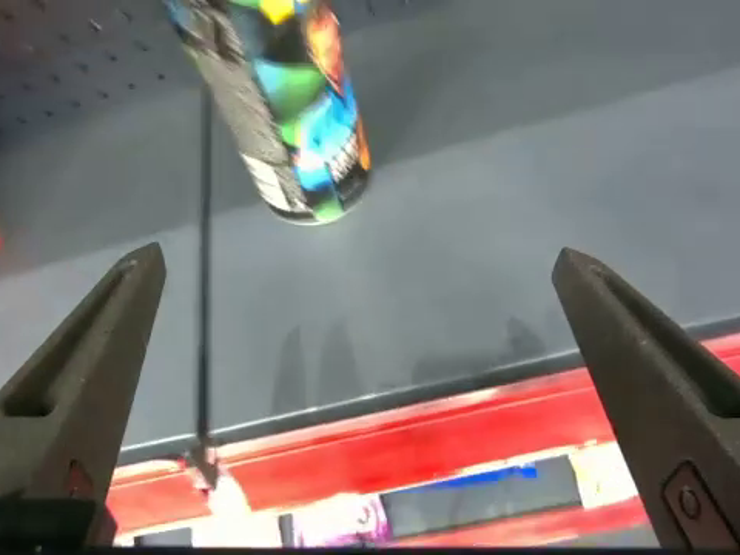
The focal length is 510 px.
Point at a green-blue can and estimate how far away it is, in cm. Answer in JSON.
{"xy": [287, 107], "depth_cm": 22.3}
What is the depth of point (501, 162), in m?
0.27
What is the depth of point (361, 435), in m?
0.21
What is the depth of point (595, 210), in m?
0.24
